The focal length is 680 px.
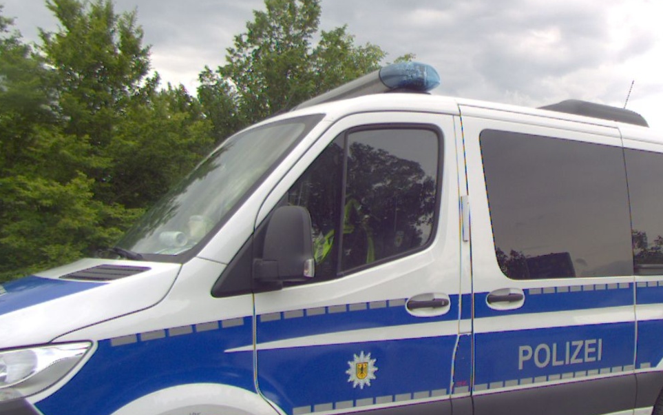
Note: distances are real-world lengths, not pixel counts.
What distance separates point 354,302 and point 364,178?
1.50 m

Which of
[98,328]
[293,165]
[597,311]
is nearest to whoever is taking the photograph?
[98,328]

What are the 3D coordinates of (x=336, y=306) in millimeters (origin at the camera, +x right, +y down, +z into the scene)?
(22, 425, 3036)

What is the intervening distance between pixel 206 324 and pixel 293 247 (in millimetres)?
2071

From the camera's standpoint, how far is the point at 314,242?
15.9ft

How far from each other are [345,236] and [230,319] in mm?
2045

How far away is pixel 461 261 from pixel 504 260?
239 mm

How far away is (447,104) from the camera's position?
350 centimetres

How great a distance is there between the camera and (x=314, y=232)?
477 centimetres

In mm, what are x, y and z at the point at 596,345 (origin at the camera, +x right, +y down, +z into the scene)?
(1532, 762, 3742)

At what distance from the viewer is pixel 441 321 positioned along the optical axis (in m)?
3.29

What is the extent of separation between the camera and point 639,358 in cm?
401

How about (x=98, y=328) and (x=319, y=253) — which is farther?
(x=319, y=253)

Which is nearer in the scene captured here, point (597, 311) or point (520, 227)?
point (520, 227)

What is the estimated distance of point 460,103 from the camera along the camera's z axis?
355 cm

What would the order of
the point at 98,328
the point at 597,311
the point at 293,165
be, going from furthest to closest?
the point at 293,165, the point at 597,311, the point at 98,328

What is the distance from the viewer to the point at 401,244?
3391 mm

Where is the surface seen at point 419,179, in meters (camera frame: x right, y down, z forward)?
(0.47, -0.14, 3.62)

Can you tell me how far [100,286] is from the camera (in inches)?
108

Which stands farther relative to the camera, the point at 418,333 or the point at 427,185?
the point at 427,185

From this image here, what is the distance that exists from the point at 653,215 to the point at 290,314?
2.80m

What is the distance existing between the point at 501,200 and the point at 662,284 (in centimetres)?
144

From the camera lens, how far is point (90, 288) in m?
2.71
